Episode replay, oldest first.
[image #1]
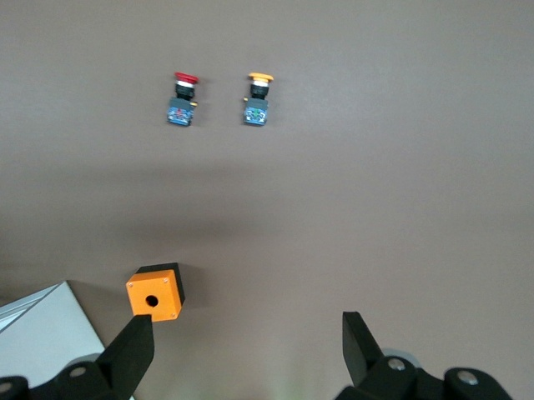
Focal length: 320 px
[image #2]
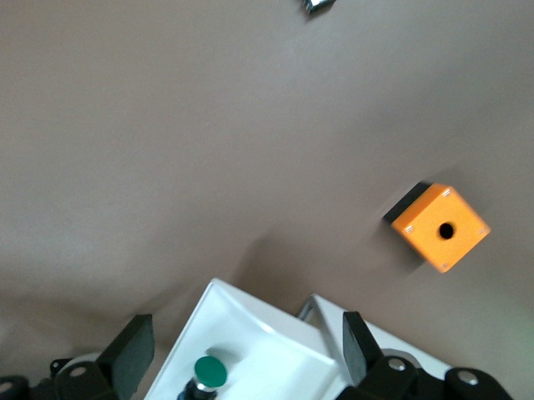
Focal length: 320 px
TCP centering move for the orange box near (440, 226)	Right by 21 centimetres / up by 1 centimetre.
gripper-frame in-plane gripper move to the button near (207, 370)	Left by 5 centimetres / down by 14 centimetres.
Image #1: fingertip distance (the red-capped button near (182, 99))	42 centimetres.
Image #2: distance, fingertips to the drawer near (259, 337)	22 centimetres.
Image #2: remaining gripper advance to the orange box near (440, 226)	21 centimetres.
